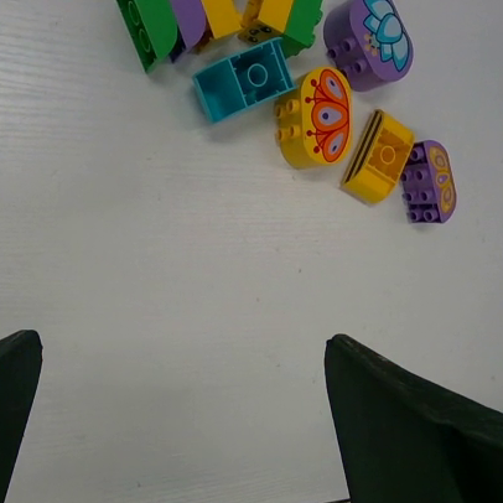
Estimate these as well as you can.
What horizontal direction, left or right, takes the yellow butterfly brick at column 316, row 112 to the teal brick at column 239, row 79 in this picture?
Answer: left
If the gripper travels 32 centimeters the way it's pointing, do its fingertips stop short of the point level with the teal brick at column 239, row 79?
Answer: no
